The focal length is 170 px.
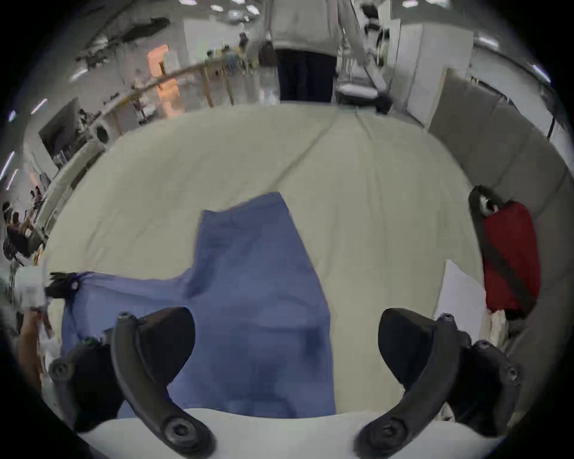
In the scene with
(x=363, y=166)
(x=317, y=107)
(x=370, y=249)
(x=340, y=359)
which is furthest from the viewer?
(x=317, y=107)

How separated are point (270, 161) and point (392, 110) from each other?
109.88 inches

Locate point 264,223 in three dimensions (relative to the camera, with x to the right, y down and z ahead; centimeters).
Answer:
(-3.5, -1.0, 26.4)

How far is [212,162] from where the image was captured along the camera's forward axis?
1.197 feet

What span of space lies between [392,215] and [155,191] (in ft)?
1.696

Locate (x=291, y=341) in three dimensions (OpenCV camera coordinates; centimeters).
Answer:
(0.5, 13.3, 17.3)

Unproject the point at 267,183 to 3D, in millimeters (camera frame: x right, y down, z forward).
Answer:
(-37, -89, 317)

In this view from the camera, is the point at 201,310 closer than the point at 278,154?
Yes

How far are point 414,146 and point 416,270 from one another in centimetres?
45.1

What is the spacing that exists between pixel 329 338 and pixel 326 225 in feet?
0.546

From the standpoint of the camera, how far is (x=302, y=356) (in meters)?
0.165

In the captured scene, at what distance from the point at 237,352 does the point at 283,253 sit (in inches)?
5.75

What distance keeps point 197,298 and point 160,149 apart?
0.553 metres

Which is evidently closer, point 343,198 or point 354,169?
point 343,198

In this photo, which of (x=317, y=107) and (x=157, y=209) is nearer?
(x=157, y=209)

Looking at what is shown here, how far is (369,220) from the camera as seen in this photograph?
268mm

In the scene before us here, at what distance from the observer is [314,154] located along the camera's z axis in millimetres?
370

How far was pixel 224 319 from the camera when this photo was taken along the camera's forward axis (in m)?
0.191

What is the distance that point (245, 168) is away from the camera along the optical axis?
13.59 inches

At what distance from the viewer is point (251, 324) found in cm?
18.4

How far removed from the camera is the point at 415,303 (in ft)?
0.627

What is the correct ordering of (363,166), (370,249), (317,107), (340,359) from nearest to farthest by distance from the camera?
(340,359) → (370,249) → (363,166) → (317,107)

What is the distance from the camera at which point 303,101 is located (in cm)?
81.1
